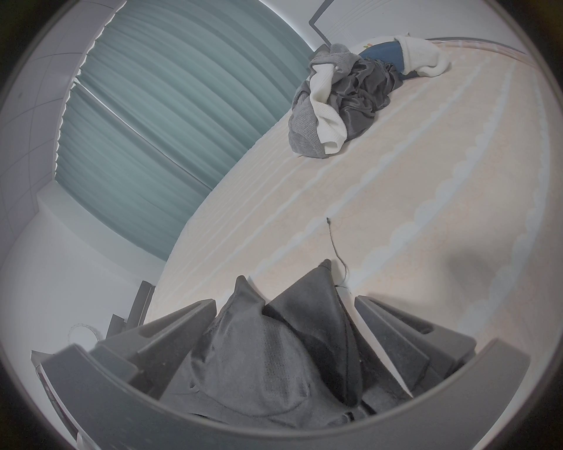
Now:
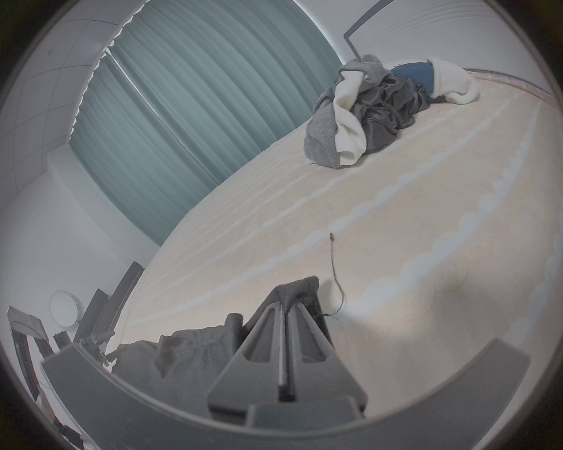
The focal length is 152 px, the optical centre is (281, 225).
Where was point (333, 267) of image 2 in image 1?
[333, 245]
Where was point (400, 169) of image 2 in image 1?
[380, 150]
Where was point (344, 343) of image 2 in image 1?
[353, 305]
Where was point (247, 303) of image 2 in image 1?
[267, 292]
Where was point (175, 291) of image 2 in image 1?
[194, 299]
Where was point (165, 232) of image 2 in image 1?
[168, 247]
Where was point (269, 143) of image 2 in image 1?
[254, 141]
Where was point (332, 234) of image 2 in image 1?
[328, 218]
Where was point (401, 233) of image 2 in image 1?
[386, 207]
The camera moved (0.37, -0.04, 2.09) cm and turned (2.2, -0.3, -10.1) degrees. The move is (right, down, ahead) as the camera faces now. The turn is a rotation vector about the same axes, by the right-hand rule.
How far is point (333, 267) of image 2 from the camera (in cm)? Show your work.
Same point in image 1: (333, 245)
Lens distortion: small
With the camera's turn undone = (333, 245) rotated by (-2.2, 0.3, 10.1) degrees = (329, 260)
Disparity in y = 260 - 267 = -7 px, too small to triangulate
Depth by eye ≈ 11.8 cm
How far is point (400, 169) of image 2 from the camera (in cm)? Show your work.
Same point in image 1: (380, 150)
Lens distortion: too large to triangulate
Depth by eye ≈ 14.0 cm
